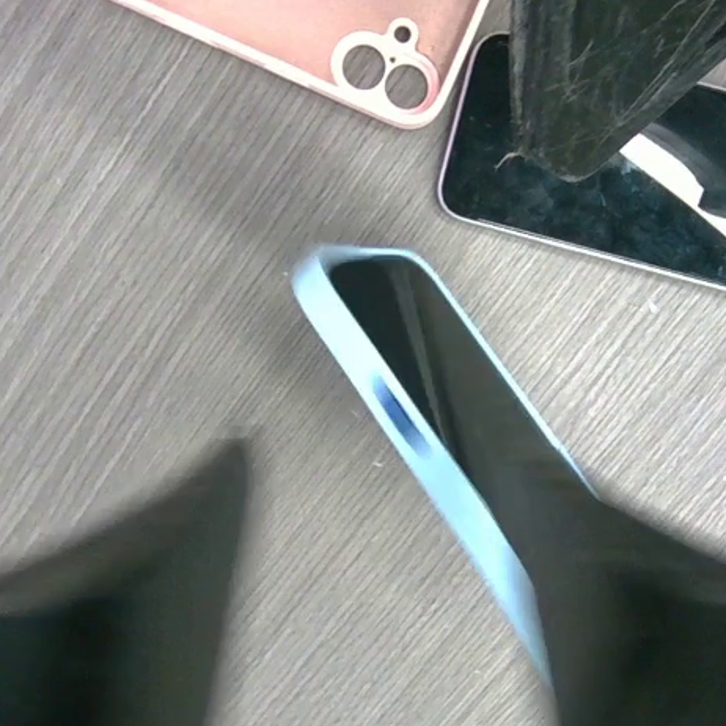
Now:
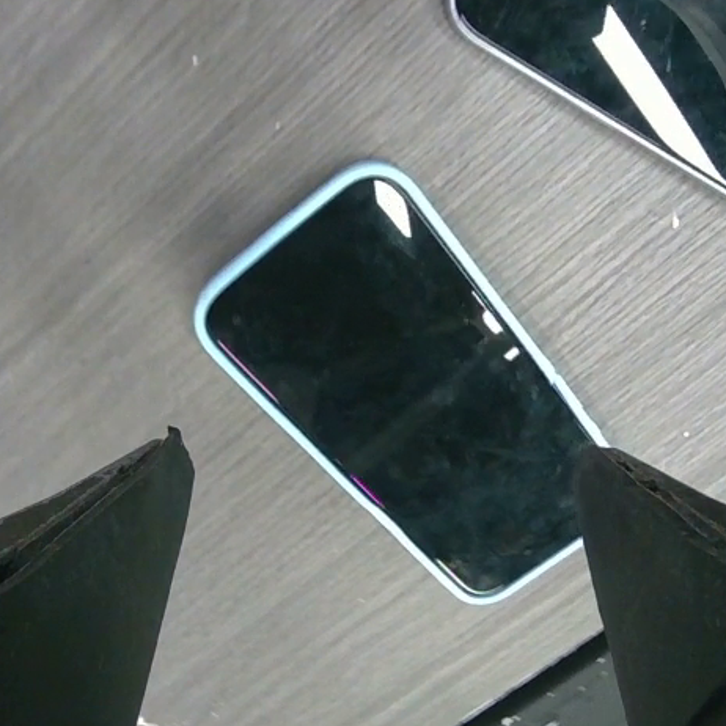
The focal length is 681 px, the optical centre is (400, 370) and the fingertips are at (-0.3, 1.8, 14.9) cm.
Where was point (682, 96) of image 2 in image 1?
[621, 219]
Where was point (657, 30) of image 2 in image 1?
[587, 183]
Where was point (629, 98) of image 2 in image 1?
[582, 229]
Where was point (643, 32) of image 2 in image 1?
[576, 187]
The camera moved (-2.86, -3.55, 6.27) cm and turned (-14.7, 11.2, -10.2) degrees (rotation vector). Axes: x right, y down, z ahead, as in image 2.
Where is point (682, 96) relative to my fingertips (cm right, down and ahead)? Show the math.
Match in image 1: (621, 219)
Lens distortion: small
With the camera's turn undone = (621, 219) rotated by (14.7, -11.2, 10.2) degrees = (533, 66)
Parallax in x = 533 − 682 = -149 px
Pixels from centre = 533 − 400 = 133 px
Depth = (focal length × move right − pixels from centre × move ahead) ÷ parallax = (681 × (-2.86) − 133 × 6.27) ÷ (-149) = (-1947.66 − 833.91) ÷ (-149) = -2781.57 ÷ (-149) = 18.7 cm
Right of the camera = (x − centre x) × depth ÷ focal length = (682 − 400) × 18.7 ÷ 681 = 7.7 cm
Down from the camera = (y − centre y) × depth ÷ focal length = (96 − 370) × 18.7 ÷ 681 = -7.5 cm
From the fingertips = (right, down, depth) − fingertips = (7.7, -7.5, 18.7) − (-0.3, 1.8, 14.9) = (8.0, -9.3, 3.8) cm
Between the fingers? no
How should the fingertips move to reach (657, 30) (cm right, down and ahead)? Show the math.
Match in image 1: (587, 183)
Lens distortion: small
With the camera's turn undone = (587, 183) rotated by (14.7, -11.2, 10.2) degrees = (509, 17)
Parallax in x = 509 − 657 = -148 px
Pixels from centre = 509 − 400 = 109 px
Depth = (focal length × move right − pixels from centre × move ahead) ÷ parallax = (681 × (-2.86) − 109 × 6.27) ÷ (-148) = (-1947.66 − 683.43) ÷ (-148) = -2631.09 ÷ (-148) = 17.8 cm
Right of the camera = (x − centre x) × depth ÷ focal length = (657 − 400) × 17.8 ÷ 681 = 6.7 cm
Down from the camera = (y − centre y) × depth ÷ focal length = (30 − 370) × 17.8 ÷ 681 = -8.9 cm
From the fingertips = (right, down, depth) − fingertips = (6.7, -8.9, 17.8) − (-0.3, 1.8, 14.9) = (7.0, -10.7, 2.9) cm
Between the fingers? no
